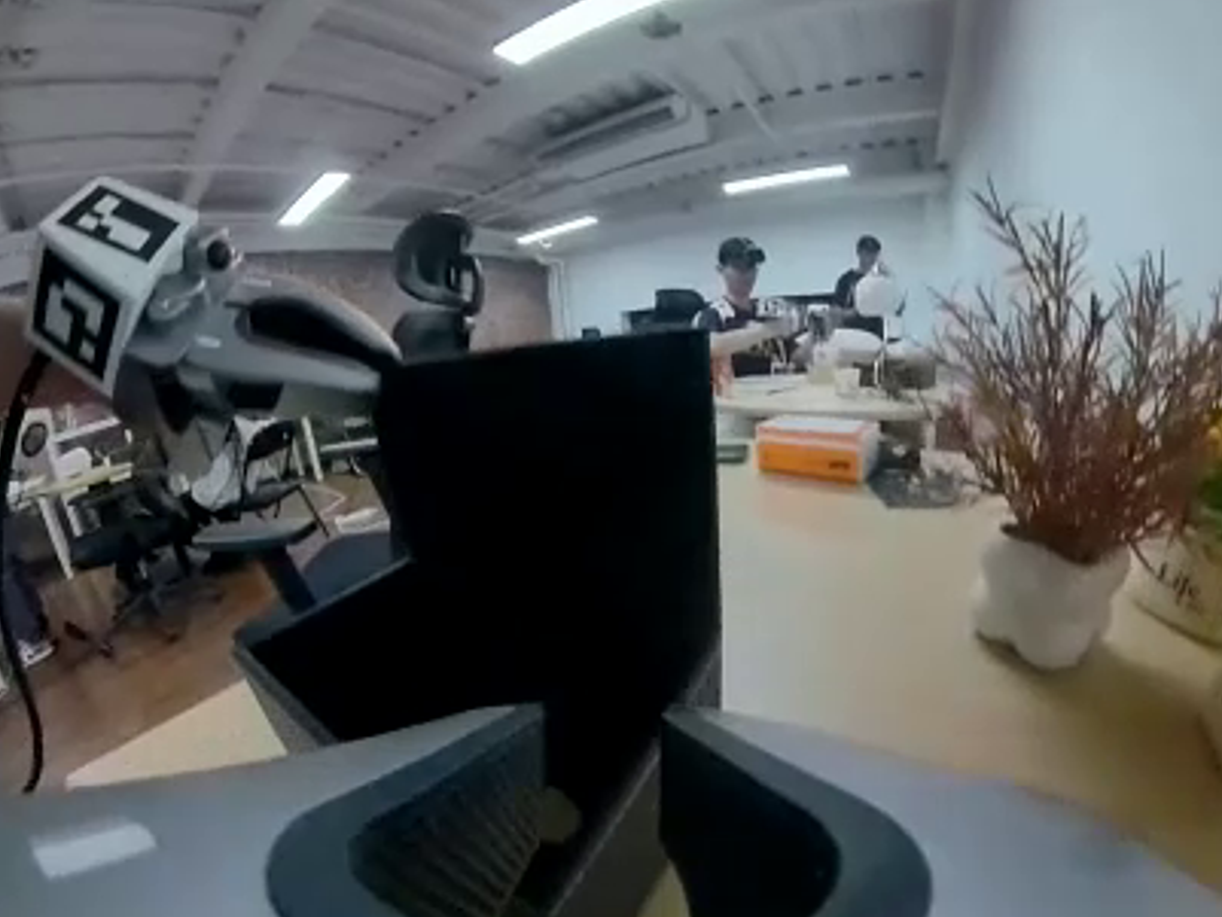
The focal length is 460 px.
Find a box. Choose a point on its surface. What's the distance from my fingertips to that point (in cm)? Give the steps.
Where the fingertips would meet: at (583, 700), depth ≈ 10.7 cm
Box: at (806, 446), depth ≈ 62.1 cm
Forward = object depth - fingertip depth = 62.1 - 10.7 = 51.4 cm
Right of the fingertips ≈ 28.1 cm
Down from the fingertips ≈ -10.7 cm
Distance = √(forward² + right² + down²) = √(51.4² + 28.1² + (-10.7)²) = 59.5 cm
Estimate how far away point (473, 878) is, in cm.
6.9
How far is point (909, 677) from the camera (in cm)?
25.3
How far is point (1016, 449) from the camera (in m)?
0.239
